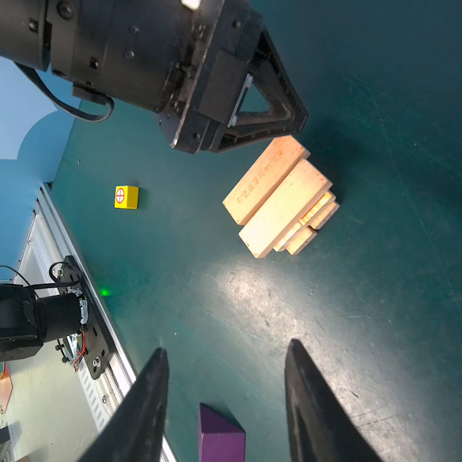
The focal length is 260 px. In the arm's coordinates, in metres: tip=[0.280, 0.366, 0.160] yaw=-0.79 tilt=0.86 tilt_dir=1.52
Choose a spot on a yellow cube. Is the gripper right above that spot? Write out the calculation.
Yellow cube: pixel (126, 193)
Spot straight below the gripper: (322, 297)
Error right in the picture ~ -0.248 m
Error up in the picture ~ 0.108 m
Picture right, in the arm's axes = (cos(yaw), sin(yaw)) = (cos(-0.79), sin(-0.79)) = (0.704, -0.710)
Picture up, in the arm's axes = (-sin(yaw), cos(yaw)) = (0.710, 0.704)
Move = error right * picture right + error up * picture up = -0.248 * (0.704, -0.710) + 0.108 * (0.710, 0.704) = (-0.098, 0.252) m
Target = tip + move = (0.280, 0.366) + (-0.098, 0.252) = (0.182, 0.618) m
Distance to move = sqrt((-0.098)**2 + 0.252**2) = 0.270 m
Lined up (within 0.02 m)? 0.270 >= 0.02, so no
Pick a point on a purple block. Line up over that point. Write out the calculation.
Purple block: pixel (221, 438)
Spot straight below the gripper: (322, 297)
Error right in the picture ~ -0.092 m
Error up in the picture ~ -0.126 m
Picture right, in the arm's axes = (cos(yaw), sin(yaw)) = (cos(-0.79), sin(-0.79)) = (0.704, -0.710)
Picture up, in the arm's axes = (-sin(yaw), cos(yaw)) = (0.710, 0.704)
Move = error right * picture right + error up * picture up = -0.092 * (0.704, -0.710) + (-0.126) * (0.710, 0.704) = (-0.154, -0.023) m
Target = tip + move = (0.280, 0.366) + (-0.154, -0.023) = (0.126, 0.343) m
Distance to move = sqrt((-0.154)**2 + (-0.023)**2) = 0.156 m
Lined up before moving (within 0.02 m)? 0.156 >= 0.02, so no
